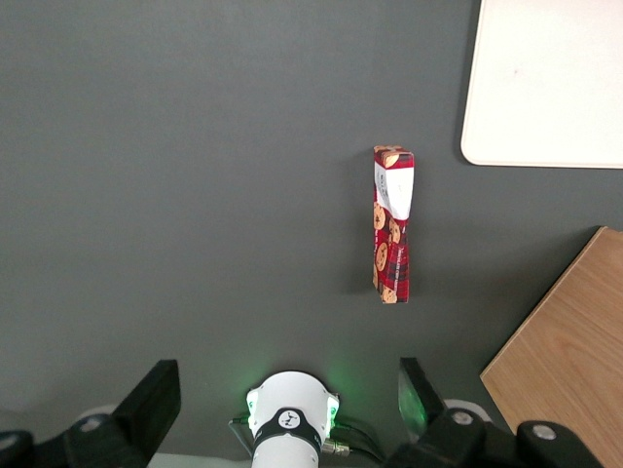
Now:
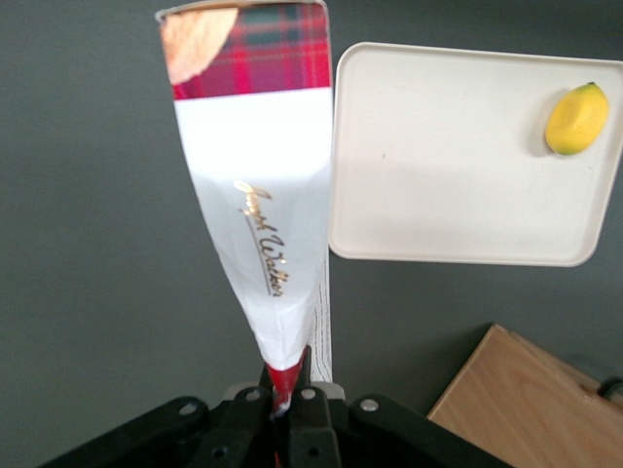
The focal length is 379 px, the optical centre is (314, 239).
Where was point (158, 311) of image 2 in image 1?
[312, 213]
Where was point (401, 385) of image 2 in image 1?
[513, 281]
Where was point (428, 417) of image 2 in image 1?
[536, 310]
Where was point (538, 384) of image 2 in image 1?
out of view
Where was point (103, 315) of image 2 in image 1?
[268, 217]
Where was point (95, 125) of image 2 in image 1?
[274, 52]
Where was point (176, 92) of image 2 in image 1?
moved
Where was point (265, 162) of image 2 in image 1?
out of view
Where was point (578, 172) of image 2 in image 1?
out of view
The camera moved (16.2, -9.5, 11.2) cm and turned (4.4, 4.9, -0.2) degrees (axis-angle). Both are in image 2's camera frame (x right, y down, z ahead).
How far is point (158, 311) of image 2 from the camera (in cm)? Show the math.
In image 1: (312, 213)
Lens distortion: small
Without the rotation = (312, 213) rotated by (-4.4, -4.9, 0.2) degrees = (280, 242)
Parallax in x = 280 - 158 = 122 px
Pixels from centre = 280 - 314 = -34 px
Depth = (focal length * move right - pixels from centre * move ahead) / parallax = (379 * 16.2 - (-34) * 11.2) / 122 = (6139.8 - (-380.8)) / 122 = 6520.6 / 122 = 53.4 cm
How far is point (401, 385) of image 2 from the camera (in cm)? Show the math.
In image 1: (513, 281)
Lens distortion: small
Without the rotation = (513, 281) rotated by (-4.4, -4.9, 0.2) degrees = (475, 309)
Parallax in y = 309 - 385 = -76 px
Pixels from centre = 309 - 239 = 70 px
Depth = (focal length * move down - pixels from centre * move ahead) / parallax = (379 * (-9.5) - 70 * 11.2) / (-76) = (-3600.5 - 784) / (-76) = -4384.5 / (-76) = 57.7 cm
